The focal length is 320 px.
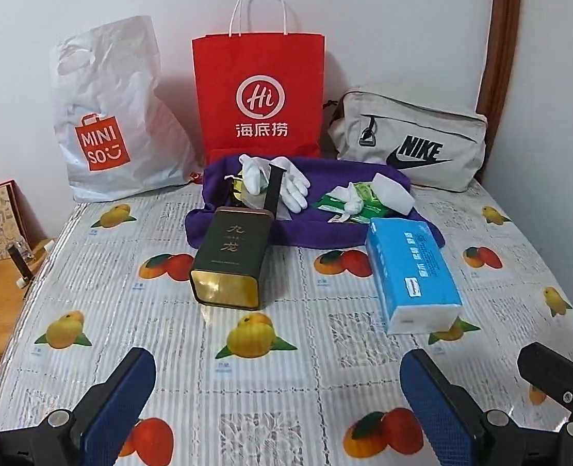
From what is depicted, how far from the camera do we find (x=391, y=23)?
574 millimetres

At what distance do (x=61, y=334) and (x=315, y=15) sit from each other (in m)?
0.720

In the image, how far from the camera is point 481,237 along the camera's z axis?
1.650ft

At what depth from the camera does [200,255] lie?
0.352 metres

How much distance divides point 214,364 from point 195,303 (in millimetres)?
91

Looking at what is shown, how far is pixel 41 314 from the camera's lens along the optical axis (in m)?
0.333

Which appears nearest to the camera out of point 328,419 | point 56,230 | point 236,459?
point 236,459

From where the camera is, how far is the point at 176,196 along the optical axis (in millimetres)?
552

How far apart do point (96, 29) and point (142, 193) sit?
12.76 inches

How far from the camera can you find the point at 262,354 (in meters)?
0.323

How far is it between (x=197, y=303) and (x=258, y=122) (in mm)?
352

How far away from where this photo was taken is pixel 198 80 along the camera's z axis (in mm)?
503

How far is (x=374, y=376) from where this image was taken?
301 mm

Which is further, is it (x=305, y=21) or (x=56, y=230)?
(x=56, y=230)

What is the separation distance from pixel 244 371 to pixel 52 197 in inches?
28.80

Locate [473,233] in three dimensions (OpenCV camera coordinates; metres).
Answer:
(0.345, -0.007, 0.512)

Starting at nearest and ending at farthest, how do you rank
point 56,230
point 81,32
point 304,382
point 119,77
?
point 304,382 → point 119,77 → point 81,32 → point 56,230

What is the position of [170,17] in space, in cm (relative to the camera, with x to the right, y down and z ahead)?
(-22.7, -44.5, 50.4)

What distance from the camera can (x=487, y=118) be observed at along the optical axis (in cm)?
70.4

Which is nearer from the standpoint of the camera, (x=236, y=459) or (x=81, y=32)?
(x=236, y=459)

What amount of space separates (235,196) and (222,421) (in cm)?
32.9

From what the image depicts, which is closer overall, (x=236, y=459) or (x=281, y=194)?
(x=236, y=459)

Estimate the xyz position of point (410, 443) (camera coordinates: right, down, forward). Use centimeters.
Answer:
(12.4, 20.1, 24.2)
